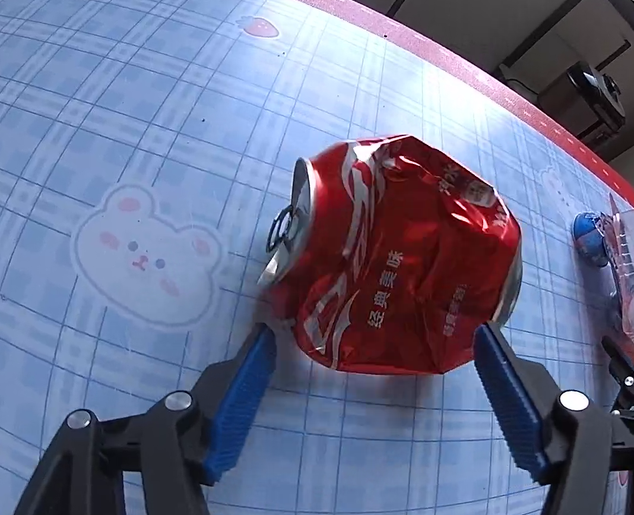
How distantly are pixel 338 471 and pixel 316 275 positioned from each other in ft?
0.273

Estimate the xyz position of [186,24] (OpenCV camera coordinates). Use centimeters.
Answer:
(-9.0, -14.4, 18.9)

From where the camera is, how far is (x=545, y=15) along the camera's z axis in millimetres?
837

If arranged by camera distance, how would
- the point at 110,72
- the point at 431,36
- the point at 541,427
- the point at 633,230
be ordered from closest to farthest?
the point at 541,427 → the point at 110,72 → the point at 633,230 → the point at 431,36

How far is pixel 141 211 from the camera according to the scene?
0.469 feet

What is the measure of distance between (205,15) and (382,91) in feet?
0.441

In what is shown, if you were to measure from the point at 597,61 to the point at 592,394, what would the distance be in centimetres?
141.8

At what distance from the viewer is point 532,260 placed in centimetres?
22.3

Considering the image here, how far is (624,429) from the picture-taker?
5.7cm

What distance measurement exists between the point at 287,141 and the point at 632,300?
26.3 cm

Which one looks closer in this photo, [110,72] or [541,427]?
[541,427]

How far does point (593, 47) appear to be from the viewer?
88.9cm

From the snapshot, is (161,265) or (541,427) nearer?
(541,427)

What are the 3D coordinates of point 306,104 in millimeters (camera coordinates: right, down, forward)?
(-8, -87, 198)

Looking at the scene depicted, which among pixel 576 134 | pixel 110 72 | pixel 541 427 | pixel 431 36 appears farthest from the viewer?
pixel 431 36

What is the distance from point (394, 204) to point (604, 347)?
0.768 feet

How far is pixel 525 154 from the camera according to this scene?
274 millimetres

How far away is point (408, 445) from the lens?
0.146 m

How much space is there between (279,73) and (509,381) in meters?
0.200

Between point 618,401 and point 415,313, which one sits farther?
point 618,401

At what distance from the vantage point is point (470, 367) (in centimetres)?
17.3

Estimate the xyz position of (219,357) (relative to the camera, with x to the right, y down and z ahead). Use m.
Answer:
(-0.038, 0.038, 0.135)

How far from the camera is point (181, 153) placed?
159 mm
